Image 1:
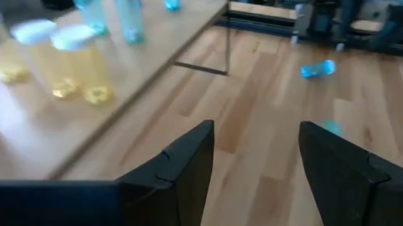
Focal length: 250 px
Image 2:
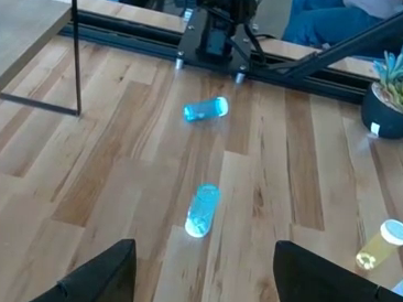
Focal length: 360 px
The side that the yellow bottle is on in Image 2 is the right.
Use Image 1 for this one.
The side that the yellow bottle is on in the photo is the left.
